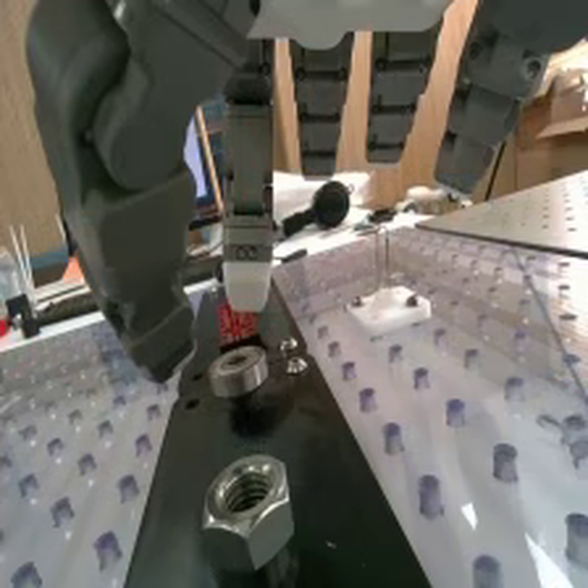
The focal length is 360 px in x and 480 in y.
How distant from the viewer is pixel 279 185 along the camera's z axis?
3.526ft

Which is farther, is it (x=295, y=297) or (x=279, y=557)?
(x=295, y=297)

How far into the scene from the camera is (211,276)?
2.697 feet

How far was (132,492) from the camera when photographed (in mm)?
133

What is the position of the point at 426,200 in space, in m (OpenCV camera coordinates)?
(0.909, -0.489, 2.531)

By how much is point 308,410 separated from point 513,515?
0.069 metres

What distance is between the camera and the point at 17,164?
2343 mm

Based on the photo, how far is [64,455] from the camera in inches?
6.56

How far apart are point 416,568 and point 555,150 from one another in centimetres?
319.4

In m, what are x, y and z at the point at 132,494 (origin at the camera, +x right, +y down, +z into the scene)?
(-0.061, 0.056, 0.132)

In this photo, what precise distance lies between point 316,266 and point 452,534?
11.33 inches

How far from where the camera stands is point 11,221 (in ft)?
7.748

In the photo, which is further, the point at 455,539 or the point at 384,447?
the point at 384,447

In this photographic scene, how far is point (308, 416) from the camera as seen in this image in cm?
13.5

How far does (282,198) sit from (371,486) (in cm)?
102.1

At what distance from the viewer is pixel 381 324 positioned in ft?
0.639

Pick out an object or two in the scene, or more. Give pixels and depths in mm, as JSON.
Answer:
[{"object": "bearing", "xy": [240, 384], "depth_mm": 137}]

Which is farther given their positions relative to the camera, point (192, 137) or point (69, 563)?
point (192, 137)
